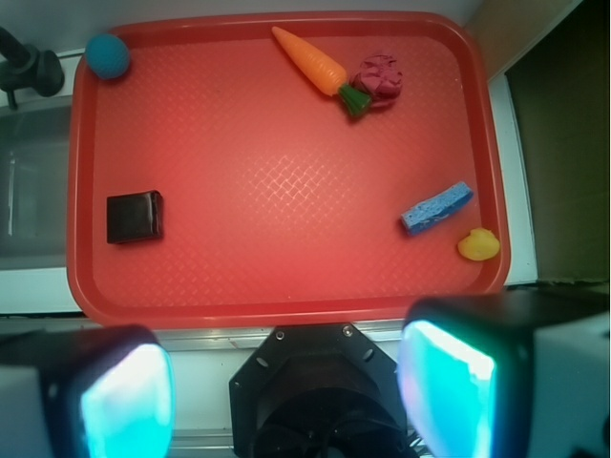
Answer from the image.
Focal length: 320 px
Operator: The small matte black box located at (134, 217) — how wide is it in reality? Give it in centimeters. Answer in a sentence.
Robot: Width-wise, the small matte black box located at (134, 217) comes in at 4.8 cm.
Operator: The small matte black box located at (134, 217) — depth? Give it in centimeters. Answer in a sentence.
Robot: In camera coordinates, the small matte black box located at (134, 217) has a depth of 27.1 cm.
